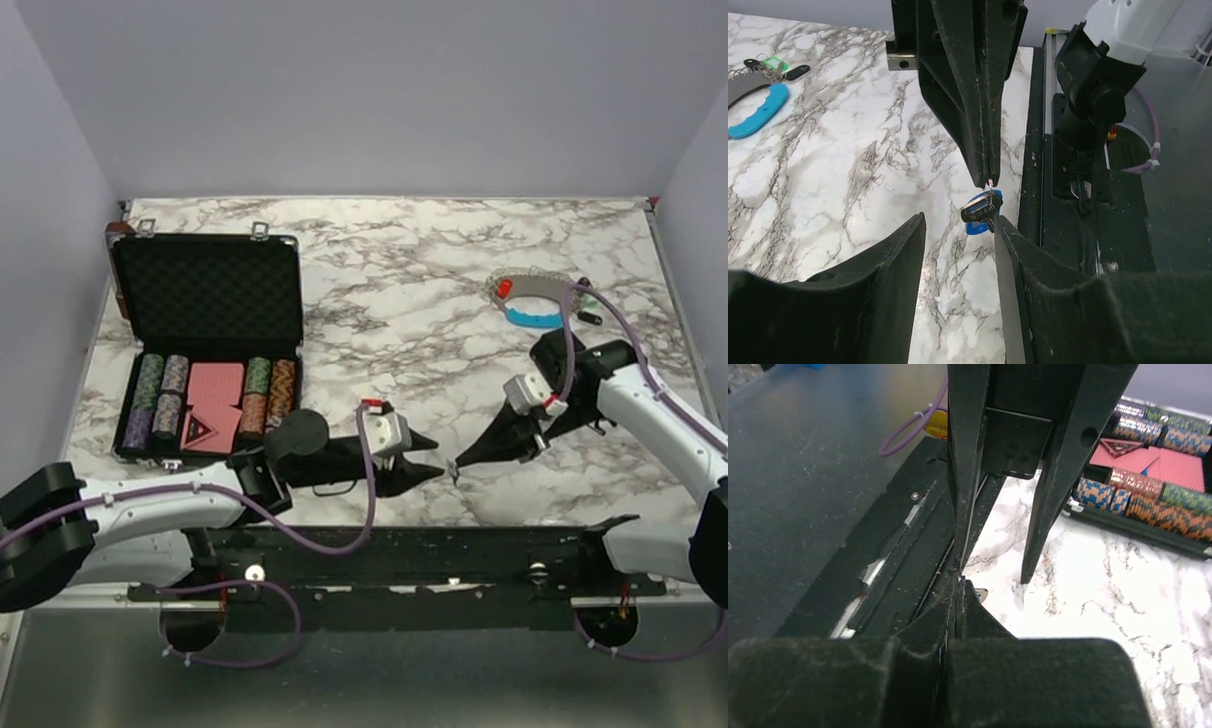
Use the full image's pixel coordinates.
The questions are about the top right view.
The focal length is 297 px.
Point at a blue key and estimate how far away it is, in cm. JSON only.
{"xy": [981, 210], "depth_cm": 15.2}
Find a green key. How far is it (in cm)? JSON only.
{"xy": [775, 64], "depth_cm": 51.3}
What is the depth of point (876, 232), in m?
0.332
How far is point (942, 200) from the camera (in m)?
0.361
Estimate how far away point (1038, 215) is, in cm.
35.8
